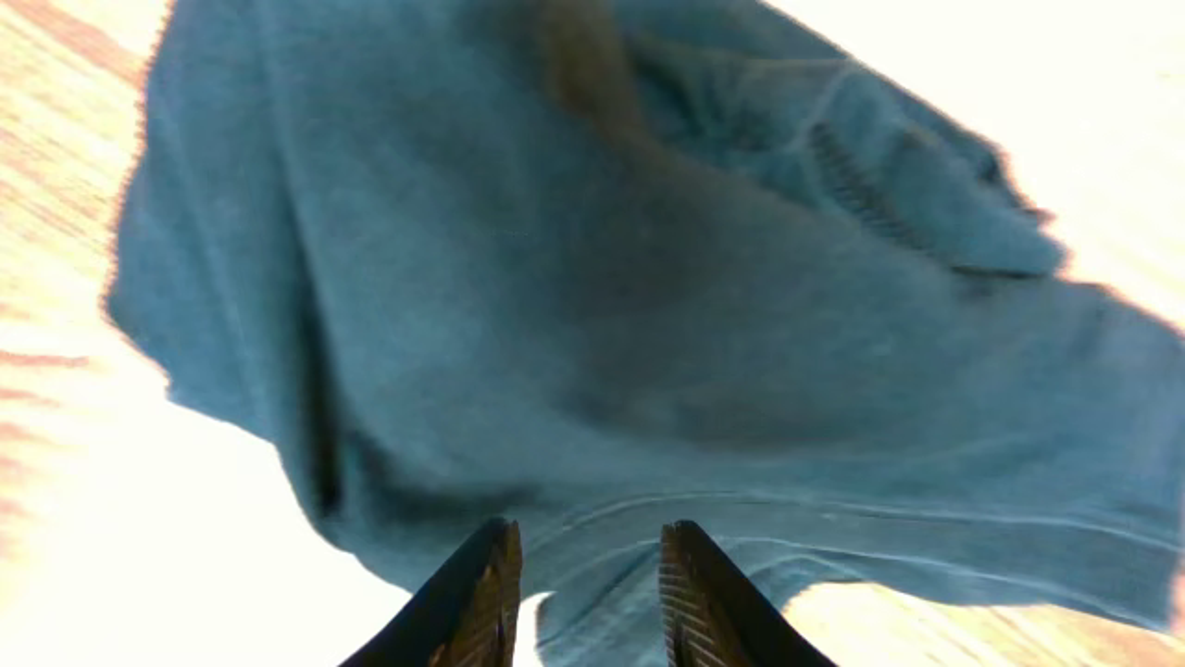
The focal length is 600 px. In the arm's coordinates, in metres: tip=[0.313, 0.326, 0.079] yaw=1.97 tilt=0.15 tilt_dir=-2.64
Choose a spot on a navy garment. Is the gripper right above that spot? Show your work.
Navy garment: pixel (602, 278)
Spot straight below the gripper: (593, 377)
Offset right in the image ≈ 0.002 m
Offset up in the image ≈ 0.028 m
Image right, in the arm's axes = (cos(yaw), sin(yaw)) = (cos(1.97), sin(1.97)) = (-0.389, 0.921)
Image up, in the arm's axes = (-sin(yaw), cos(yaw)) = (-0.921, -0.389)
Move = offset right * image right + offset up * image up = 0.002 * (-0.389, 0.921) + 0.028 * (-0.921, -0.389) = (-0.027, -0.009) m
Target = tip + move = (0.313, 0.326) + (-0.027, -0.009) = (0.286, 0.317) m
Length of the move = sqrt((-0.027)^2 + (-0.009)^2) = 0.028 m
Lined up (within 0.02 m)? 0.028 >= 0.02, so no
